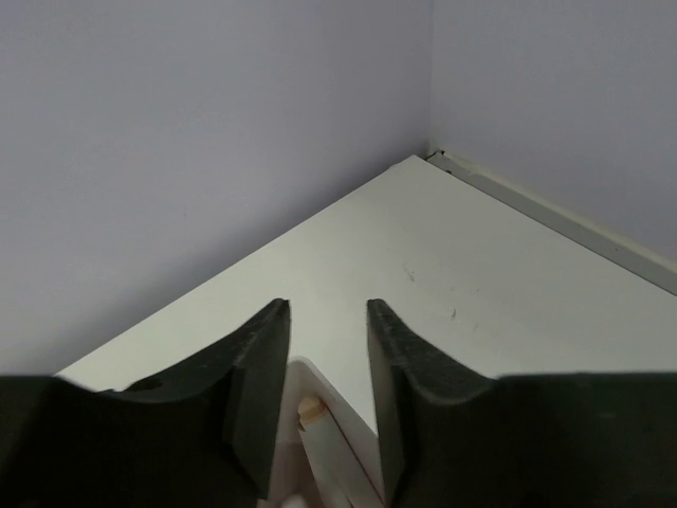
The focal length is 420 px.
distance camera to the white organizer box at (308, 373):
178 mm
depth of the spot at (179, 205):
354 mm
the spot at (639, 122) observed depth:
320 mm
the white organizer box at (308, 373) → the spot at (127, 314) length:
275 mm
